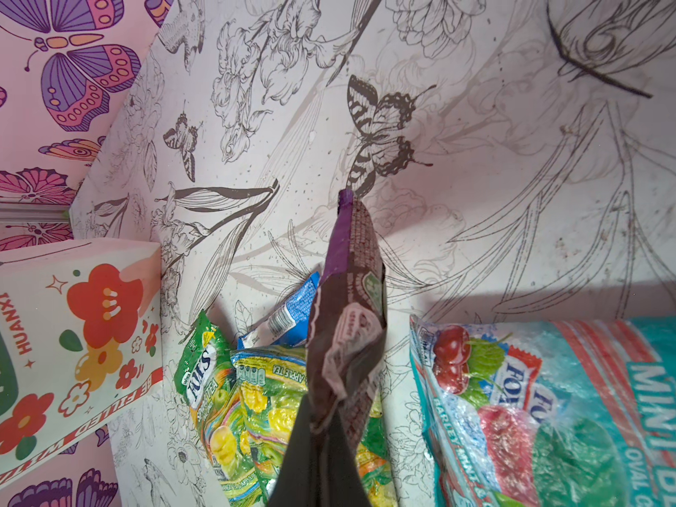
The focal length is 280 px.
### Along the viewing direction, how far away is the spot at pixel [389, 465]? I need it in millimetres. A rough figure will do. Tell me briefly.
215 millimeters.

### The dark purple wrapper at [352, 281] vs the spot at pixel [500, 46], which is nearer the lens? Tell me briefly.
Going with the dark purple wrapper at [352, 281].

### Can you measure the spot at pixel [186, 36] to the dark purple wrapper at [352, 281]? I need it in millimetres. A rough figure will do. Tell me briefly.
Around 387 millimeters.

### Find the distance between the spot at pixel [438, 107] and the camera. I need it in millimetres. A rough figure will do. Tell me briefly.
183 millimeters.

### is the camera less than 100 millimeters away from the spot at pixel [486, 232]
No.

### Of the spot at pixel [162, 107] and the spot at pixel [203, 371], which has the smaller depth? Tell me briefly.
That would be the spot at pixel [203, 371].

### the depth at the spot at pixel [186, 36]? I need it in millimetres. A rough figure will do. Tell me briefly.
326 millimeters.

